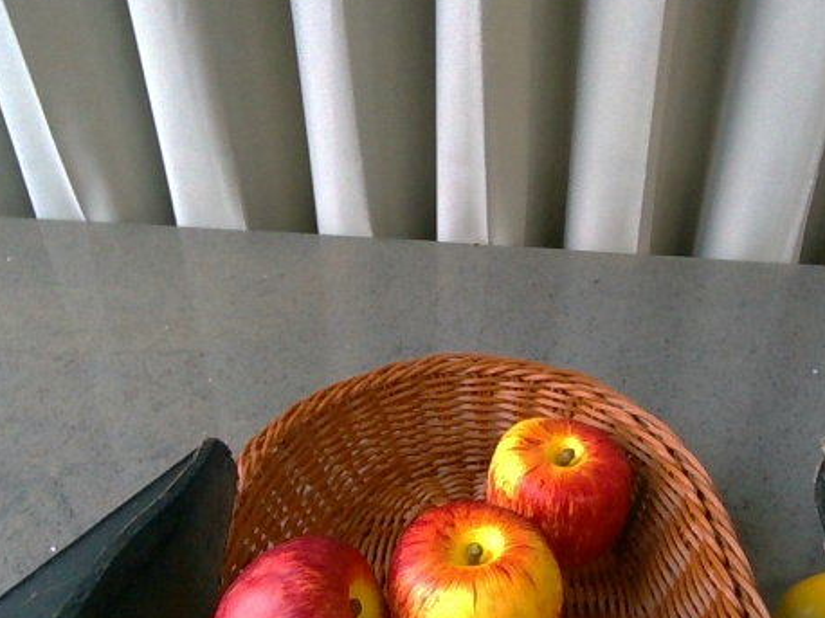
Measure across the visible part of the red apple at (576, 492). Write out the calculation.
Real size ≈ 7.2 cm
Endpoints: (507, 431), (620, 531)
Size in the image = √((620 - 507)² + (531 - 431)²) = 151 px
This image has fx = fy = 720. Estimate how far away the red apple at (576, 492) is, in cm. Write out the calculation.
Distance = focal length · real size / size in the image = 720 · 7.2 / 151 = 34.3 cm
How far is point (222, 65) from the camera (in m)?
0.635
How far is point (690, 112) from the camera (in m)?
0.644
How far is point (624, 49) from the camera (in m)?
0.589
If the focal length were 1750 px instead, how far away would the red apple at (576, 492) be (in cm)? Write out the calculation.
Distance = focal length · real size / size in the image = 1750 · 7.2 / 151 = 83.4 cm
